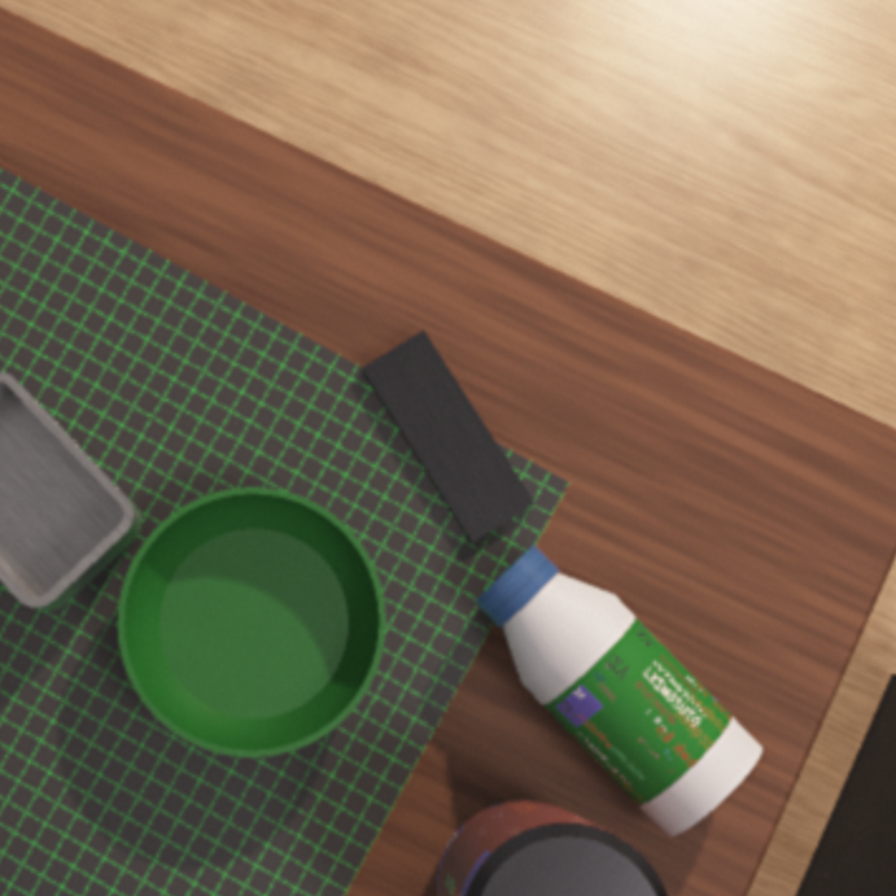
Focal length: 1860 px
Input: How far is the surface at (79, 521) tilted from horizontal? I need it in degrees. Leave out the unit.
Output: 0
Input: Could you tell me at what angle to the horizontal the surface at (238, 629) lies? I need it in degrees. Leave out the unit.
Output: 0
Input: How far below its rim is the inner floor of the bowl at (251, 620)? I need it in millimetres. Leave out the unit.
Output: 24
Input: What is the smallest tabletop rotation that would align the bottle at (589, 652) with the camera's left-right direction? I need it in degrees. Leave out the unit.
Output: 46
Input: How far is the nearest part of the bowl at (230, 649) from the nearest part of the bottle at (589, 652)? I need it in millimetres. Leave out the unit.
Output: 33
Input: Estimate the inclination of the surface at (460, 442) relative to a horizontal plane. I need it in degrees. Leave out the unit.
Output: 0
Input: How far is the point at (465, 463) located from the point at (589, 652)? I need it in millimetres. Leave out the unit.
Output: 91
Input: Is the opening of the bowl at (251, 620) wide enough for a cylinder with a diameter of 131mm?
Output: nope
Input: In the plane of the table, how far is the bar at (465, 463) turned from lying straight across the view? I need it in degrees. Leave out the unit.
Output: 57
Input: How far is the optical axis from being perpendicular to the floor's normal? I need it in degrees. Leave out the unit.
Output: 82
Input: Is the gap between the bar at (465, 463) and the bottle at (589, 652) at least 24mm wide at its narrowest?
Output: nope
